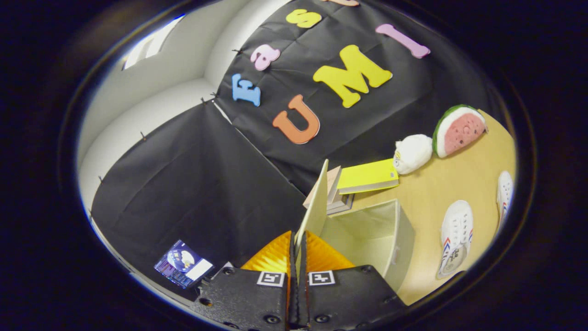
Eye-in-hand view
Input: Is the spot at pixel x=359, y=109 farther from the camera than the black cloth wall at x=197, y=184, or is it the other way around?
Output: The black cloth wall at x=197, y=184.
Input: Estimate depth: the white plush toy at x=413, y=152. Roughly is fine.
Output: ~42 centimetres.
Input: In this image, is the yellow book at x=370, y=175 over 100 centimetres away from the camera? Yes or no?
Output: No.
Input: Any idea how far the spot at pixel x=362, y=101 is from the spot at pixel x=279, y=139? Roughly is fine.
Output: ~67 centimetres.
